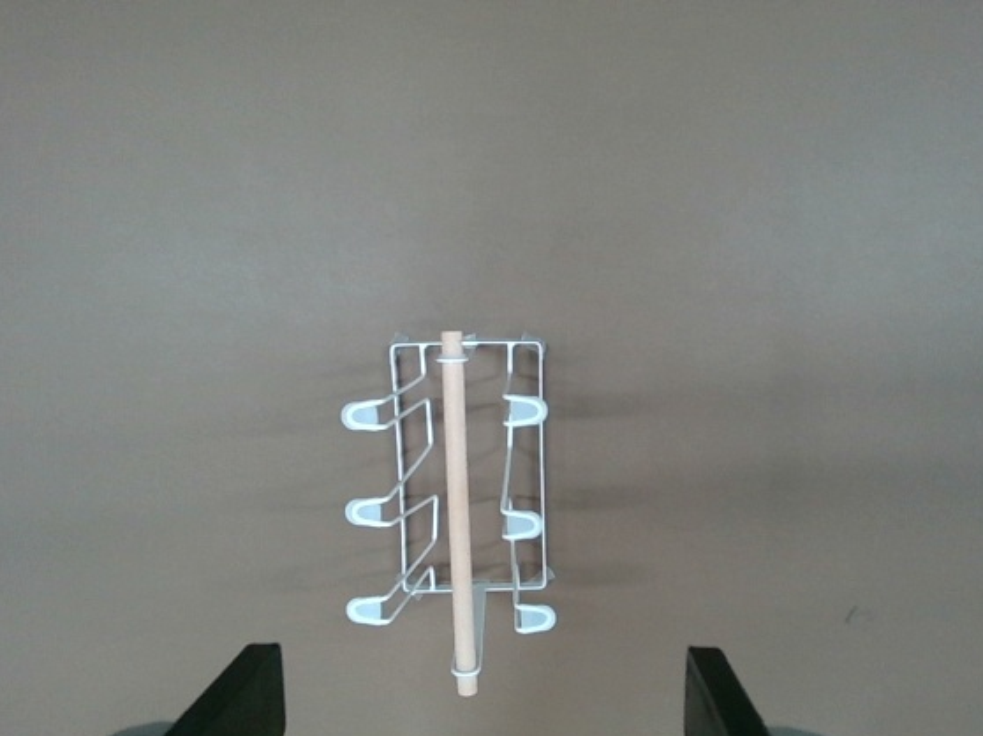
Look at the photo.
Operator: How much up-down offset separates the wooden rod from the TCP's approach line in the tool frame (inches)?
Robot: 3.8 up
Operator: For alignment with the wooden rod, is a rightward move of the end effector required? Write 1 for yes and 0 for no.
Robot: 0
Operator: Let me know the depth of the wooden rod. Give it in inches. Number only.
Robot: 17.0
